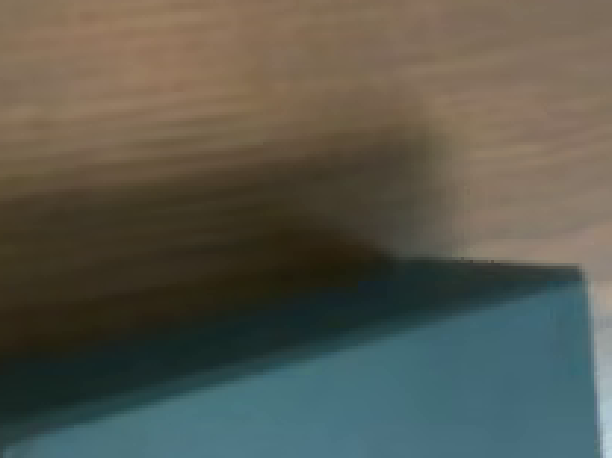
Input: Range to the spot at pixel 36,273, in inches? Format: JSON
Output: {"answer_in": 12.2}
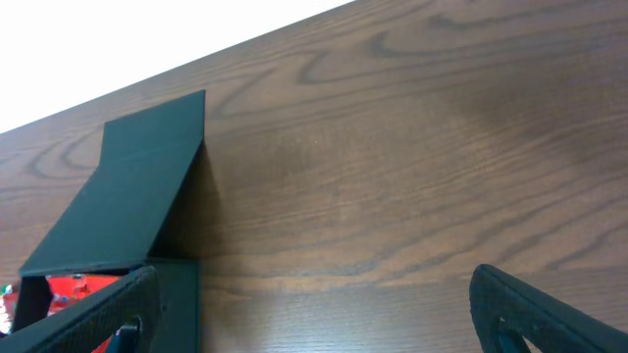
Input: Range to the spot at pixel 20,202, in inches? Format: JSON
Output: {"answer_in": 21.7}
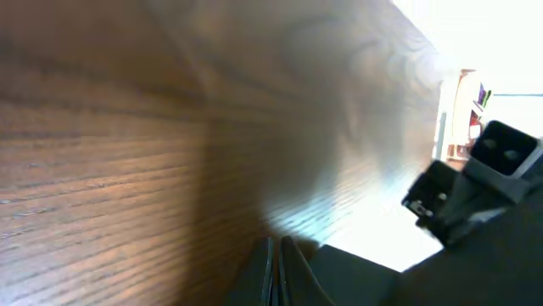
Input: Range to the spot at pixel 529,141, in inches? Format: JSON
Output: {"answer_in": 8.8}
